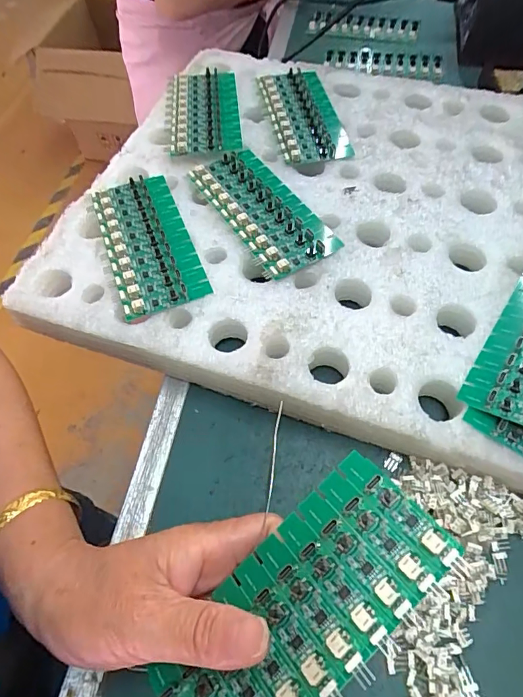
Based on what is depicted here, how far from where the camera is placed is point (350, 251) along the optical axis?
327mm

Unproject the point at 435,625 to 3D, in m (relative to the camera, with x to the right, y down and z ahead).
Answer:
(0.091, 0.144, 0.228)

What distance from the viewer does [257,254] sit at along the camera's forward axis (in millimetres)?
325

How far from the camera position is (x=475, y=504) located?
249 millimetres

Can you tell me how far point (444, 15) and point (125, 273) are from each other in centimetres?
56.5

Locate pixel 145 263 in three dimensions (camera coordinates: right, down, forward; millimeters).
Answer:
(-86, -63, 325)

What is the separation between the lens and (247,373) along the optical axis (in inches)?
10.95

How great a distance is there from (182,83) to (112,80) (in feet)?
3.316

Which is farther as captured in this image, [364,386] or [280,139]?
[280,139]

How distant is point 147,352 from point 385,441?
0.164m

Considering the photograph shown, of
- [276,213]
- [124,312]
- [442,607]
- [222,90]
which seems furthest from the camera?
[222,90]

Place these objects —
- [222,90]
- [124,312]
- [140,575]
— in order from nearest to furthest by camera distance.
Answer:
[140,575] < [124,312] < [222,90]

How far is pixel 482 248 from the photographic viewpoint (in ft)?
1.078

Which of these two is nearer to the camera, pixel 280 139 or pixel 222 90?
pixel 280 139

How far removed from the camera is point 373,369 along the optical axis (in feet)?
0.913

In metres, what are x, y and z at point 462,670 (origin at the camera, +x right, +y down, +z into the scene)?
(0.101, 0.162, 0.221)

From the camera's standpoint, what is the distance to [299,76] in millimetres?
446

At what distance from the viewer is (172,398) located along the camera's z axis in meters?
0.311

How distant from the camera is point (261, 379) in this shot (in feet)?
0.902

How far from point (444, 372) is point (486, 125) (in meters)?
0.267

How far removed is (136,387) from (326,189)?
0.916 meters

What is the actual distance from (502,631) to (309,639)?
12.0 cm
